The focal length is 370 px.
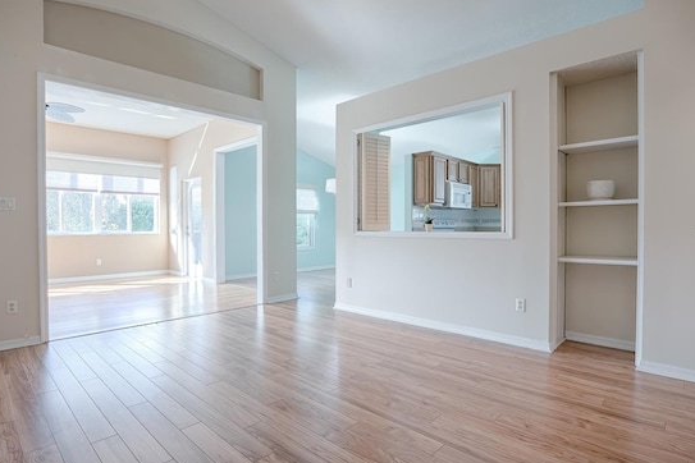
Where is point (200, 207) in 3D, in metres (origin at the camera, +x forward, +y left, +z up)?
(7.81, 3.14, 0.50)

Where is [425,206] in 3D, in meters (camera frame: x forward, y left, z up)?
(5.82, -1.19, 0.38)

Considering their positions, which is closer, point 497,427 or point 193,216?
point 497,427

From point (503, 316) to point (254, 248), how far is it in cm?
584

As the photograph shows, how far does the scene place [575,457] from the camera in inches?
71.8

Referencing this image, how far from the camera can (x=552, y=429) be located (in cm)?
207

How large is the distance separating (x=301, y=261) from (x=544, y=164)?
671 cm

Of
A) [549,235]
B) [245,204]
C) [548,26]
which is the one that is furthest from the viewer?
[245,204]

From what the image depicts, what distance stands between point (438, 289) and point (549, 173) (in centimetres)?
156

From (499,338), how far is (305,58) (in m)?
4.54

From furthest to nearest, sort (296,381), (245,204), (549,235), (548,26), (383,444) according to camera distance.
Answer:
1. (245,204)
2. (548,26)
3. (549,235)
4. (296,381)
5. (383,444)

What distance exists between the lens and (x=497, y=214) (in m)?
7.97

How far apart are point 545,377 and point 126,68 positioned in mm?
4938

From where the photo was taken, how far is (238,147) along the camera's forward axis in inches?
269

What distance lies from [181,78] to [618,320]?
532cm

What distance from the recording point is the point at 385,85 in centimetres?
617

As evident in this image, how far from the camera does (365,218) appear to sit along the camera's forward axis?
4933mm

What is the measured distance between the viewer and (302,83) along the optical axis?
6.24 meters

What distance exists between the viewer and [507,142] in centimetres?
359

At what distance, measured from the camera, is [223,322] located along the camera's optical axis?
4.24 metres

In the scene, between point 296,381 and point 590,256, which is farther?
point 590,256

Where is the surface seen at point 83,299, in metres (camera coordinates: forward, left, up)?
(5.41, 3.94, -1.02)

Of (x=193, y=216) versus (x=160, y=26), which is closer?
(x=160, y=26)
